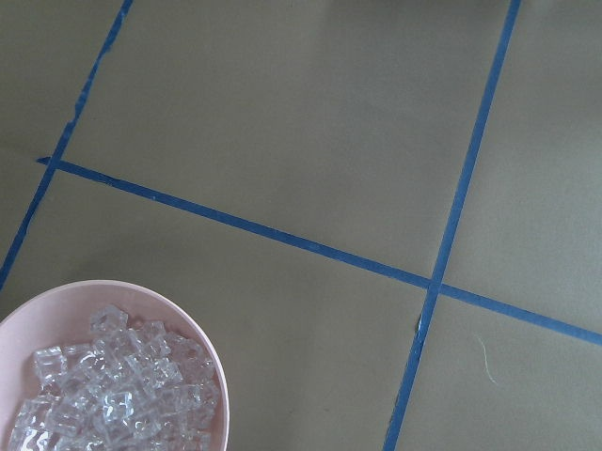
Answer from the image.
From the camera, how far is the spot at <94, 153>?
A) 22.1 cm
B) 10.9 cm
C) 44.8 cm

C

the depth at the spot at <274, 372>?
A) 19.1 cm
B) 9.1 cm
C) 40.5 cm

C

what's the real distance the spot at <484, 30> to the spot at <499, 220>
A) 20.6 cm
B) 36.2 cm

A

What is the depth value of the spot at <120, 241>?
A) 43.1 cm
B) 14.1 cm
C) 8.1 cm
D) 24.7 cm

A

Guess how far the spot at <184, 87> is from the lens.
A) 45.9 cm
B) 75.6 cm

A

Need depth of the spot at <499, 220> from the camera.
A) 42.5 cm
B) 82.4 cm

A

